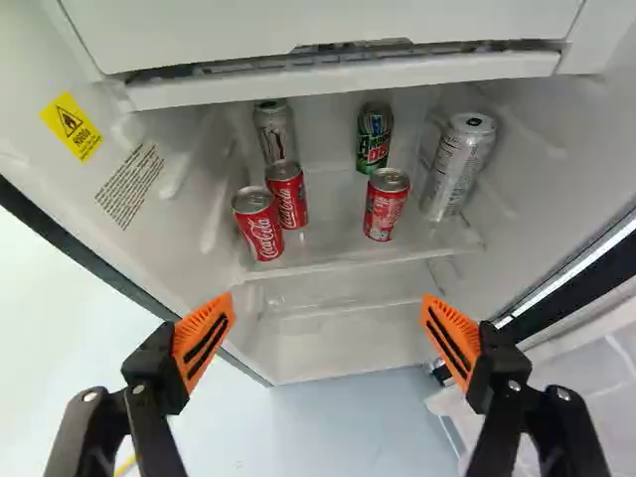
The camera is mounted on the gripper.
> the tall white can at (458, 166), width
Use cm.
Close to 6.2 centimeters.
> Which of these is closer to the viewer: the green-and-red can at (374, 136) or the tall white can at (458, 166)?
The nearer one is the tall white can.
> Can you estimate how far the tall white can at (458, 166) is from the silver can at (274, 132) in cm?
Around 28.0 centimeters, point to point.
